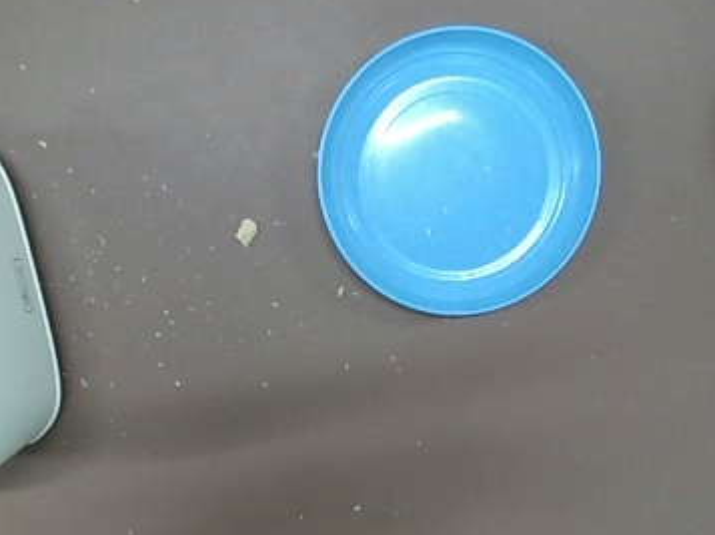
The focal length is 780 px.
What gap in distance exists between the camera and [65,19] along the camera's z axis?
0.546 metres

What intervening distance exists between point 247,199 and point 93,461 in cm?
23.0

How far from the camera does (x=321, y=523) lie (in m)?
0.586

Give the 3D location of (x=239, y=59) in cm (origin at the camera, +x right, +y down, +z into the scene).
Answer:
(-8.4, -14.7, 55.6)

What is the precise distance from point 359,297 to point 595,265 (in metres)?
0.177

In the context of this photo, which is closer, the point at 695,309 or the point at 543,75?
the point at 543,75

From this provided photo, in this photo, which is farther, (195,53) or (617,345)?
(617,345)

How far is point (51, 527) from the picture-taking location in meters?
0.574

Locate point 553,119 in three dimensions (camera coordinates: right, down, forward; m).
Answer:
(0.137, -0.103, 0.559)

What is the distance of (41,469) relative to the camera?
570 mm

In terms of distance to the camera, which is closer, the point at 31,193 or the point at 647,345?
the point at 31,193

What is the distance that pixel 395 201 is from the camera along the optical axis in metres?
0.563

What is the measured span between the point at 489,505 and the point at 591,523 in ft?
0.269

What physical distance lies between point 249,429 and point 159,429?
0.068 meters

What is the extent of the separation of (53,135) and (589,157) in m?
0.381

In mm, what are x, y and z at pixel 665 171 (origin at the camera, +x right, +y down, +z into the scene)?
(225, -69, 582)

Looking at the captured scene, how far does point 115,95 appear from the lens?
55.2cm

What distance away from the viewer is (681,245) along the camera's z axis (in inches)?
23.09

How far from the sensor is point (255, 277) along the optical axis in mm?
569

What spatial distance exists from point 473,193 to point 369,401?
6.75 inches

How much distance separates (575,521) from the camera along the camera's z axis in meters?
0.598
